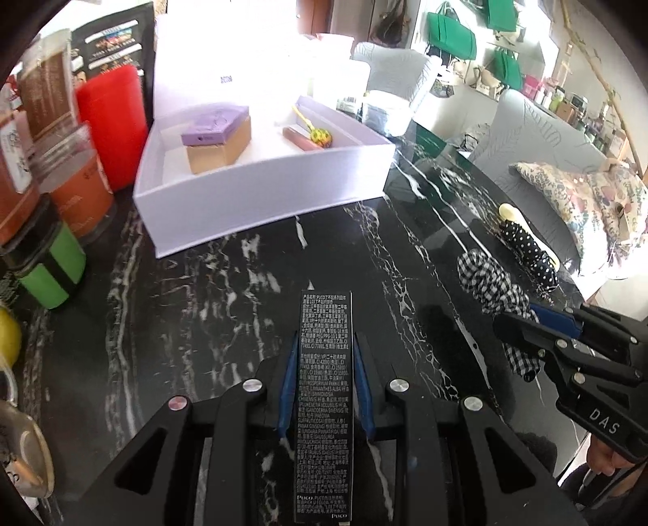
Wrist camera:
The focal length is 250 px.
Point (196, 151) is less than 16 cm from camera, true? Return a boolean.
=> False
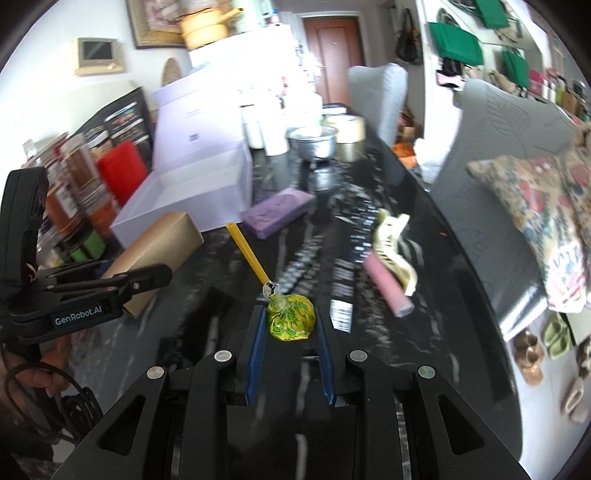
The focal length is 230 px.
Point (378, 95) is less than 20 cm from camera, true? Return a boolean.
=> False
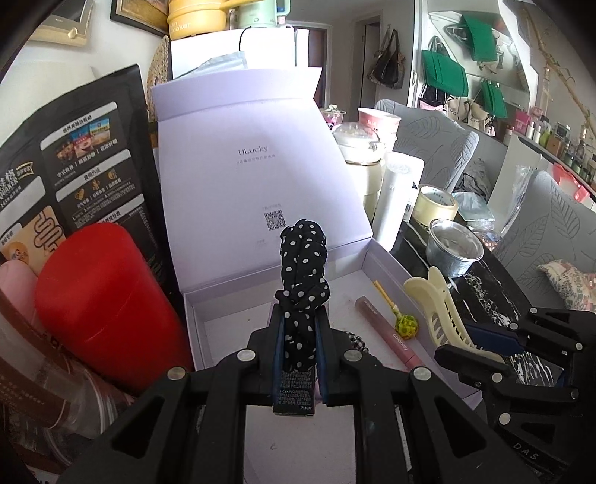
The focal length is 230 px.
Point (376, 271) is less than 55 cm from camera, true? Return a boolean.
=> True
